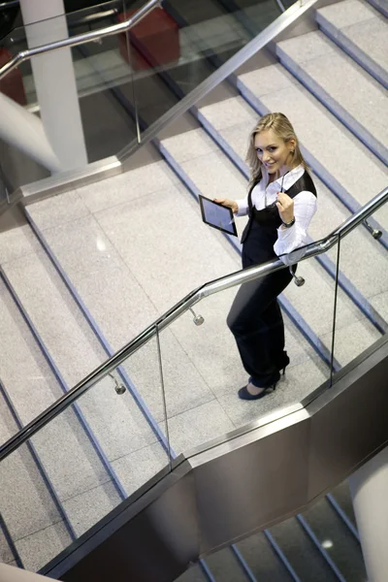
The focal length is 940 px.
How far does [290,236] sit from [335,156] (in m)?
1.95

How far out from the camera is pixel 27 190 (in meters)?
6.92

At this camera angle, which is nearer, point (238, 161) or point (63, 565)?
point (63, 565)

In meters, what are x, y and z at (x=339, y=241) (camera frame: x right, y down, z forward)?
(0.77, -0.26, 4.96)

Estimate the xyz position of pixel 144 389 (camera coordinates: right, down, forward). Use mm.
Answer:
(-269, 529, 5055)

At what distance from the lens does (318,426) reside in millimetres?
5664

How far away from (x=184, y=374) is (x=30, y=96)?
104 inches

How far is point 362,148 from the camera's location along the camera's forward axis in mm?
6359

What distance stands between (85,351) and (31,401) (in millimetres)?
469

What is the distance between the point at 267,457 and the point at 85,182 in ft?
8.52

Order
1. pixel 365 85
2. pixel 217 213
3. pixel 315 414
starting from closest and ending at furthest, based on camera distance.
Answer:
pixel 217 213, pixel 315 414, pixel 365 85

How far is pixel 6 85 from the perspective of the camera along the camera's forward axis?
21.4 ft

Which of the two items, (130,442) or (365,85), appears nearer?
(130,442)

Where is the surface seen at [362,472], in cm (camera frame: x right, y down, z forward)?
(122, 132, 682)

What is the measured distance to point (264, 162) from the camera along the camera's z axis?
4.54 meters

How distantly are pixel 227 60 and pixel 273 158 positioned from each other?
2605mm

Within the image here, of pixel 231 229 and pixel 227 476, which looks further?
pixel 227 476

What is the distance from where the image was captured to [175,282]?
6254mm

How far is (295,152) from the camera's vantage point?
4551 mm

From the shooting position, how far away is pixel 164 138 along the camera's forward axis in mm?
7074

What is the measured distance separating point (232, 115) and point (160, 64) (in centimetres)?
65

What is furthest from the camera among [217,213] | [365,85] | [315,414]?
[365,85]

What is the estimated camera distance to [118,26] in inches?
255
